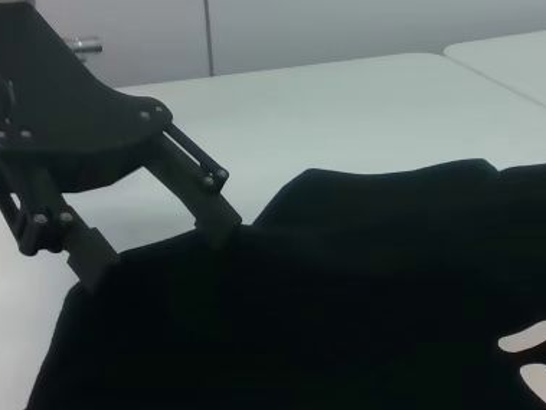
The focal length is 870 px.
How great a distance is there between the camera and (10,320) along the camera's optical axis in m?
0.446

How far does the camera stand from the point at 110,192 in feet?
1.911

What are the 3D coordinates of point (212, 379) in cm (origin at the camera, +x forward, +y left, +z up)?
(38.1, 2.6, -7.6)

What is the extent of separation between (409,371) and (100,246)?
143mm

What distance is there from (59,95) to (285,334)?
14.7 centimetres

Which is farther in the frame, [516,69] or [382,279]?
[516,69]

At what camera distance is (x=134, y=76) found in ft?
2.788

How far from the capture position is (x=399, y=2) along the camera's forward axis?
0.890 meters

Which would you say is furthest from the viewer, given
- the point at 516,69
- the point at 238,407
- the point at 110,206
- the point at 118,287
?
the point at 516,69

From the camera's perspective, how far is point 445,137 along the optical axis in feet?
2.113

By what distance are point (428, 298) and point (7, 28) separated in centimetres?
23.4

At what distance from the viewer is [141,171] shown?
2.003ft

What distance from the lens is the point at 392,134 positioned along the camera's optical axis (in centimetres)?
65.5

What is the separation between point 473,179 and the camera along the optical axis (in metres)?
0.553

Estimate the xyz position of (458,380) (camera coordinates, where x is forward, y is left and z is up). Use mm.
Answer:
(373, -81, -76)

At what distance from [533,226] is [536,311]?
0.290 ft

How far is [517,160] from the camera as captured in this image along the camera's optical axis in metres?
0.597

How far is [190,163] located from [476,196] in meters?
0.204

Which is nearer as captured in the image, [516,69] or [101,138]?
[101,138]

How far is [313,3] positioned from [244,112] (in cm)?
20.5

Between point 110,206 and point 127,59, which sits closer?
point 110,206

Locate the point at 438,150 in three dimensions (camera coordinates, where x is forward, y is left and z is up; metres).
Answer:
(0.621, -0.119, 0.039)

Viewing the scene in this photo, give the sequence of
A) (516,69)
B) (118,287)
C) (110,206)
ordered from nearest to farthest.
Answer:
(118,287) < (110,206) < (516,69)
